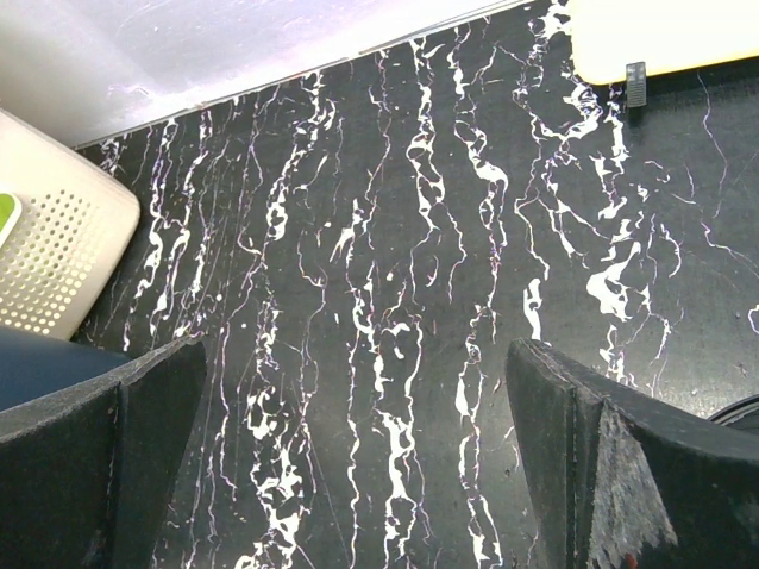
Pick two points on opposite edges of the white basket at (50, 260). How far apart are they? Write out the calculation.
True span ≈ 19.2 cm
Edges: (1, 324), (54, 142)
Apparent span = √((54 - 1)² + (324 - 142)²) = 190 px
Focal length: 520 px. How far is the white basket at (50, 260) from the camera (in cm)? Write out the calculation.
Distance from the camera = focal length · true span / apparent span = 520 · 19.2 / 190 = 52.5 cm
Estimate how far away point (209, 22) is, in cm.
55.3
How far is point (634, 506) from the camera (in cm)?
7.9
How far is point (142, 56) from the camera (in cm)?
60.4
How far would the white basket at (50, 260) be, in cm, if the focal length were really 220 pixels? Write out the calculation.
Distance from the camera = focal length · true span / apparent span = 220 · 19.2 / 190 = 22.2 cm
